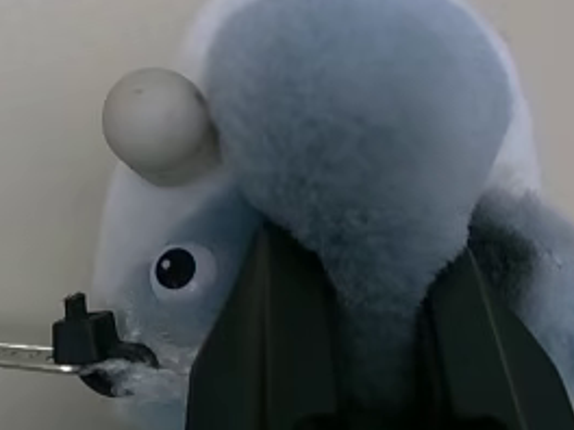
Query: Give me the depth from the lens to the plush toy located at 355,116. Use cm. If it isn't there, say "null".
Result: 11.4 centimeters.
